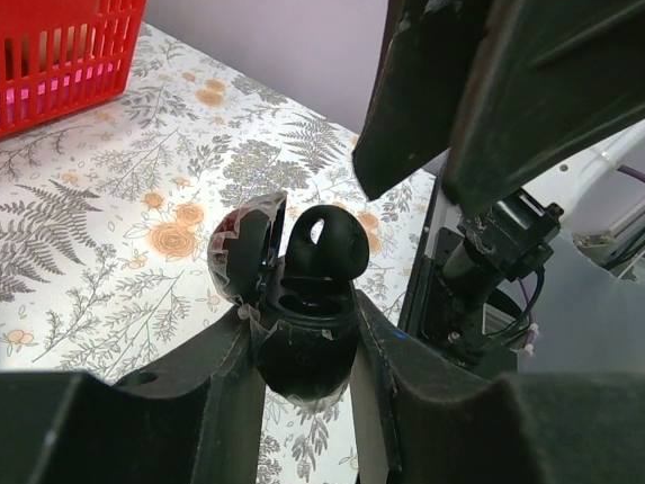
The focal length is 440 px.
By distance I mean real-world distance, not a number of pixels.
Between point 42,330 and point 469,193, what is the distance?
1.089 ft

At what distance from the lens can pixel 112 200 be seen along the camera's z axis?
42.6cm

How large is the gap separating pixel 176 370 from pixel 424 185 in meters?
0.632

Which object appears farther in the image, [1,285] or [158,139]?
[158,139]

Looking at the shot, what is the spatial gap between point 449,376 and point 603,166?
1.324 ft

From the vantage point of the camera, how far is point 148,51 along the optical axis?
2.119 feet

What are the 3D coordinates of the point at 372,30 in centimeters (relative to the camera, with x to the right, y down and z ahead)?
(7.3, -31.0, 64.9)

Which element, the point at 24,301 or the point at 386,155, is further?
the point at 24,301

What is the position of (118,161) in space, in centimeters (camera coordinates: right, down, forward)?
(-21.9, -8.6, 46.7)

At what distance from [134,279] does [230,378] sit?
13.23 inches

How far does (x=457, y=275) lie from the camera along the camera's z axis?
49.1 centimetres

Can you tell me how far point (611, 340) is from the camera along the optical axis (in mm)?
578

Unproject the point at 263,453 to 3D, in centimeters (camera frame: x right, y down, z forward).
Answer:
(-0.9, 3.1, 6.5)

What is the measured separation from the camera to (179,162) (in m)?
0.500

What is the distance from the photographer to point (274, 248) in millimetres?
109

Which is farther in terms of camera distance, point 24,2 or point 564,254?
point 564,254

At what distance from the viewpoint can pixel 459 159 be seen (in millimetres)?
101

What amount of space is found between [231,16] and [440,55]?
651 mm

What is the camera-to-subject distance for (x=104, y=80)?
0.492 metres

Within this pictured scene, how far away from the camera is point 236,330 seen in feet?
0.337

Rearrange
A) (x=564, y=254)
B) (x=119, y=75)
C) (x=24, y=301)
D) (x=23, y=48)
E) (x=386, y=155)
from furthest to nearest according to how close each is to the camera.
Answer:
(x=564, y=254)
(x=119, y=75)
(x=23, y=48)
(x=24, y=301)
(x=386, y=155)

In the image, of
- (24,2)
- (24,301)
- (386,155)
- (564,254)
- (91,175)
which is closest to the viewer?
(386,155)

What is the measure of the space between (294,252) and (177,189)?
1.274 ft
